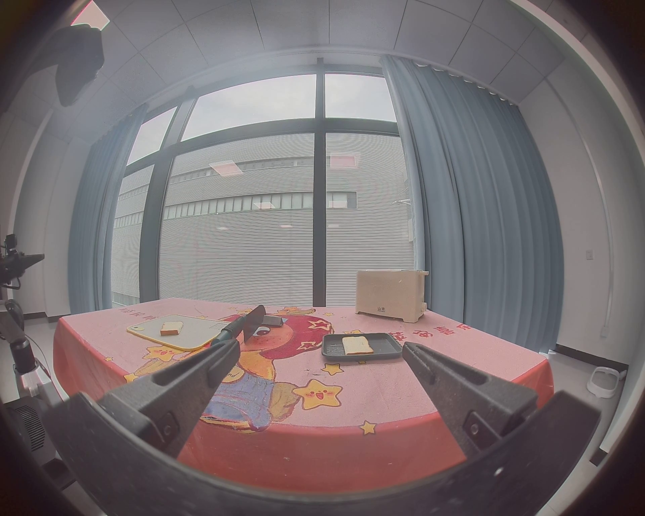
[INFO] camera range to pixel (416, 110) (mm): 860
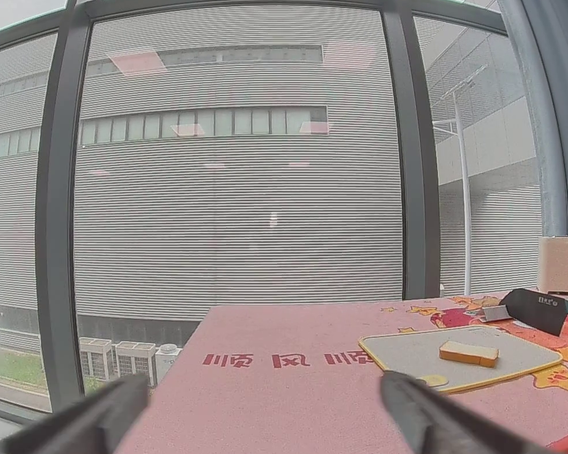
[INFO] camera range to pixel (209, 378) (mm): 333
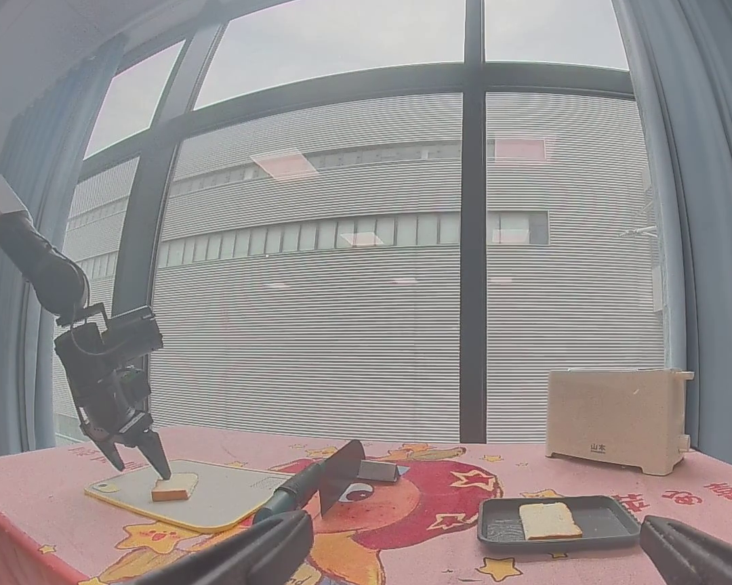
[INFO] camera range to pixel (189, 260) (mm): 1551
